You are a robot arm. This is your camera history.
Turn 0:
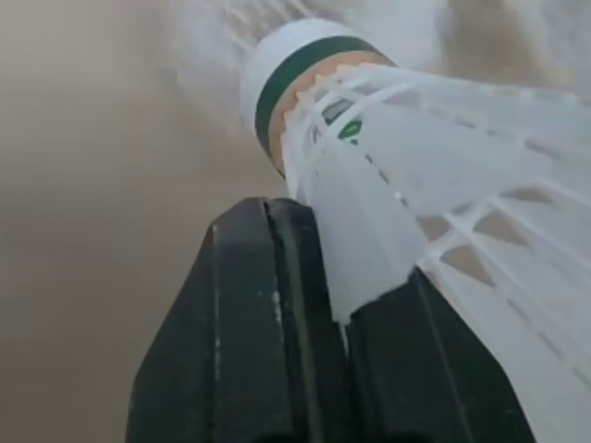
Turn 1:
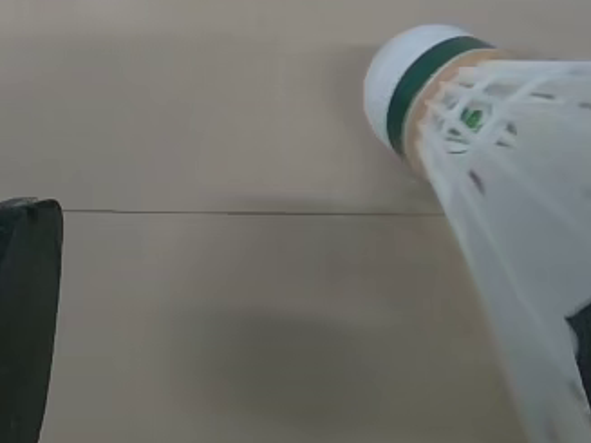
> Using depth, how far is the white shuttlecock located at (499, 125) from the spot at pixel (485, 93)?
0.3 inches.
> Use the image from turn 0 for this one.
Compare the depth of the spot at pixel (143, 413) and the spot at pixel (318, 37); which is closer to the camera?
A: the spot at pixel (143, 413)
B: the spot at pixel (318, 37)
A
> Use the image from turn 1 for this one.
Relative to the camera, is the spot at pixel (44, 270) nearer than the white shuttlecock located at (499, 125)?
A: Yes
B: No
A
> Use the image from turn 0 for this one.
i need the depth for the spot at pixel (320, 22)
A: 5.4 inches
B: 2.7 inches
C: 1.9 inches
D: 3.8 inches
A
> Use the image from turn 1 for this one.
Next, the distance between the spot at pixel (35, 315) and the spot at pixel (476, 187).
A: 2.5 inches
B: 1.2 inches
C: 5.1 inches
A
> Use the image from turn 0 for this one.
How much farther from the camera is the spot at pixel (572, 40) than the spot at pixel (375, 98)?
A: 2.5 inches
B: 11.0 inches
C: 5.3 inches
A
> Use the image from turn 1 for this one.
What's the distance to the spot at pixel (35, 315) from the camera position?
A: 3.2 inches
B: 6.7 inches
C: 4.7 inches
A
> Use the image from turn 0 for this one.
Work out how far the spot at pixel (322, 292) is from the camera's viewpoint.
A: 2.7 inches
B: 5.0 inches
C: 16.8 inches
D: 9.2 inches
A
